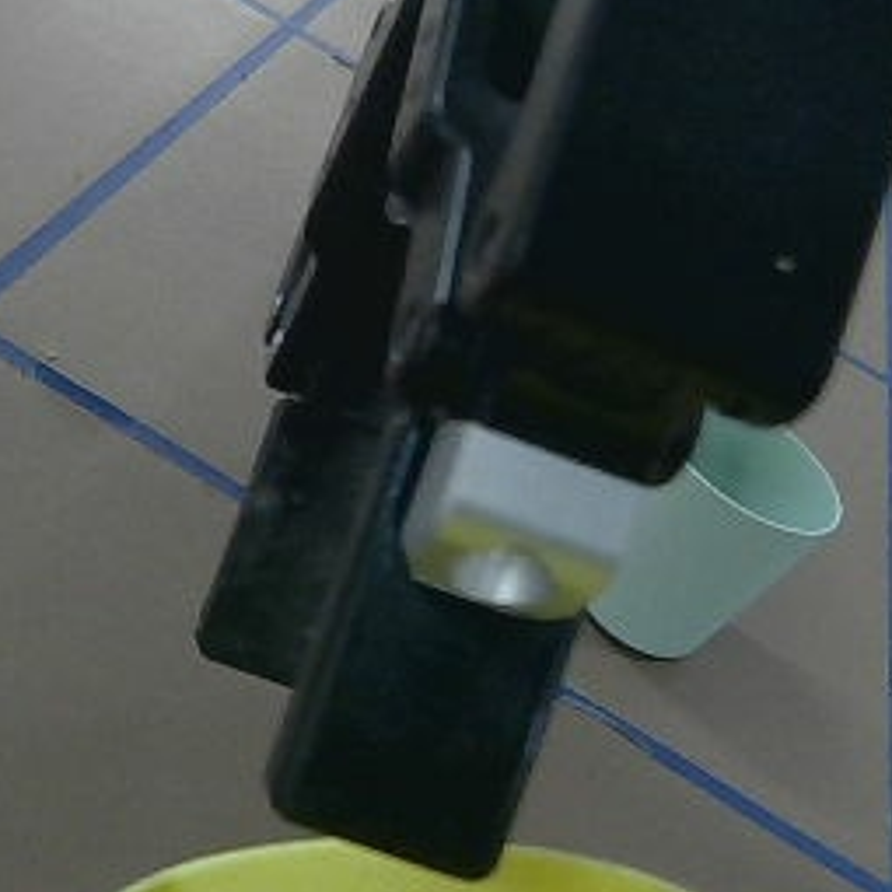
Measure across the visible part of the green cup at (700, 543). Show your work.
Actual span ≈ 10.6 cm
Edges: (610, 634), (800, 444)
Apparent span = √((800 − 610)² + (634 − 444)²) = 269 px
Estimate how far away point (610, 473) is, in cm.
15.0
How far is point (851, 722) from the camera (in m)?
0.651
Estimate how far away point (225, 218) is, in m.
0.745
